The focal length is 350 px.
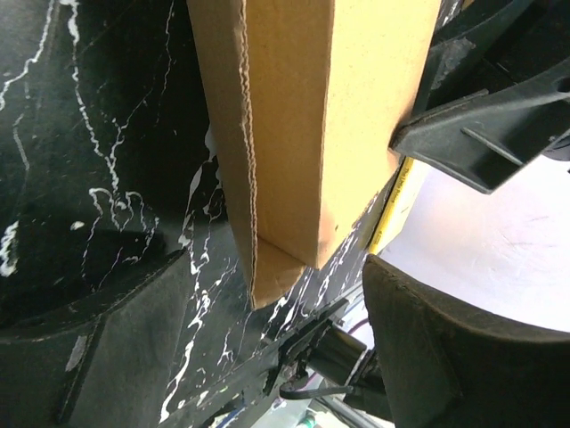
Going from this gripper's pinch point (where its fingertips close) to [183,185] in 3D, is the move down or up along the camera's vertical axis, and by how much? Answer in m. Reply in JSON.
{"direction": "up", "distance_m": 0.031}

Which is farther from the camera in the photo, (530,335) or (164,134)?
(164,134)

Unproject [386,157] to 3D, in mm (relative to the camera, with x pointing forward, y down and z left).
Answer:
(174, -29, -54)

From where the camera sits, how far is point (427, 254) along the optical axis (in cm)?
64.5

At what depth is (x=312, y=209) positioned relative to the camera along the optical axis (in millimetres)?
129

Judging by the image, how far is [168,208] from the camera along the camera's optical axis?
0.450 feet

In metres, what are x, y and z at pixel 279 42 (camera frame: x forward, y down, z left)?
(0.092, -0.046, 0.000)

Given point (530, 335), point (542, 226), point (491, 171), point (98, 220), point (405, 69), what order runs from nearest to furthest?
point (530, 335)
point (98, 220)
point (405, 69)
point (491, 171)
point (542, 226)

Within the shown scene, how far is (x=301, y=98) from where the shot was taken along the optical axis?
0.099 metres

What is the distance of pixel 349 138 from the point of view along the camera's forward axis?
0.402ft

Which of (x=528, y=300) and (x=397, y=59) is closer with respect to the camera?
(x=397, y=59)

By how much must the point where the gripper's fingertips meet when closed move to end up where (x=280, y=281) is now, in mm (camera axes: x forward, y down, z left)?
(4, 9, -2)

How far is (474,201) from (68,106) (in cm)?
64.2

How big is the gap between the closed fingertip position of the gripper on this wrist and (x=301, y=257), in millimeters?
14

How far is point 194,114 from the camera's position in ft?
0.419

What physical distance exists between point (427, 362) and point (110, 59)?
113 mm

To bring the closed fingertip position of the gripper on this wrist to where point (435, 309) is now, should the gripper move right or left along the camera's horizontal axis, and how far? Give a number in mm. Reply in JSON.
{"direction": "right", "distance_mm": 39}

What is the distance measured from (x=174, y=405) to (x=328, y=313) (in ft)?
0.936

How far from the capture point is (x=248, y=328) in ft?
0.856

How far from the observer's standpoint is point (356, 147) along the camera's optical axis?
132 millimetres

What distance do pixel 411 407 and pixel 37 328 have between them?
9.1 centimetres

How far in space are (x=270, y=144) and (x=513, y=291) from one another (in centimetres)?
64.0

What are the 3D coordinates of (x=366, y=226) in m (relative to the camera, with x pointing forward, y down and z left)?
(0.443, 0.013, -0.111)

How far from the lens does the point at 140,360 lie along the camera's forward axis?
0.096m

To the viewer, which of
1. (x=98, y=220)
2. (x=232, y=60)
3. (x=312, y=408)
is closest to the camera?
(x=232, y=60)

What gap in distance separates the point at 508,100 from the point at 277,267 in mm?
131

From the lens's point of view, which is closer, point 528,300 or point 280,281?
point 280,281
